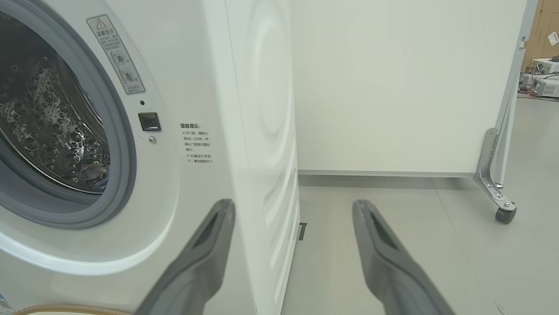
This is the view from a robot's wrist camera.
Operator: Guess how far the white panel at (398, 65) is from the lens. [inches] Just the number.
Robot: 38.5
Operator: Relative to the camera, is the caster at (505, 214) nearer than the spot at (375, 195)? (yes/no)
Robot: Yes
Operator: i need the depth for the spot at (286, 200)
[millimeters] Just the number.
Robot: 680
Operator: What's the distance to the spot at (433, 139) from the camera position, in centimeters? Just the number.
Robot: 104.7
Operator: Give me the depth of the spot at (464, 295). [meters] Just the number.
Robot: 0.653
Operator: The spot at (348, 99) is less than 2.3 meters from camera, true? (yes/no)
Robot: Yes
